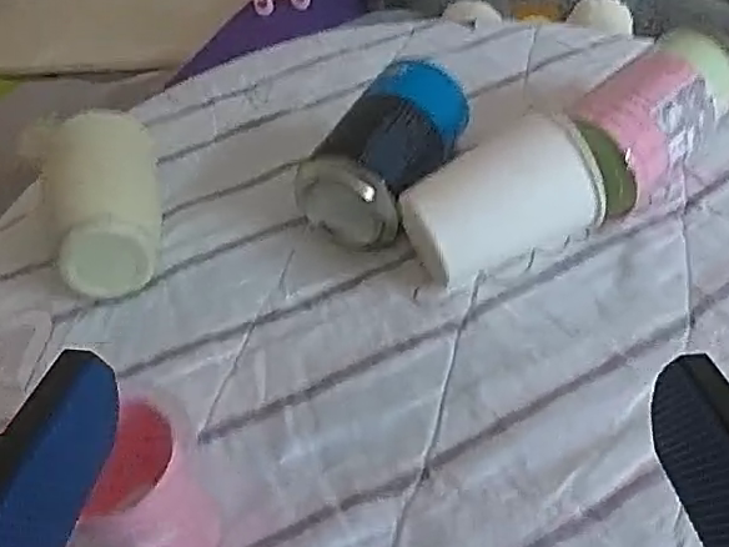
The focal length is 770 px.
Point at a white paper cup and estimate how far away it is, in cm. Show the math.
Position in the image: (516, 196)
Endpoints: (473, 146), (527, 254)
Apparent size = √((527 - 473)² + (254 - 146)²) = 121 px
Real size ≈ 6.0 cm
Depth = focal length × real size / apparent size = 770 × 6.0 / 121 = 38.2 cm
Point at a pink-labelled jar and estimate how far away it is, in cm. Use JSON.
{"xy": [147, 512], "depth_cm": 23.9}
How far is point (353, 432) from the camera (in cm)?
32.3
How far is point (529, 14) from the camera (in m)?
1.041
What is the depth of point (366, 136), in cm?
41.8
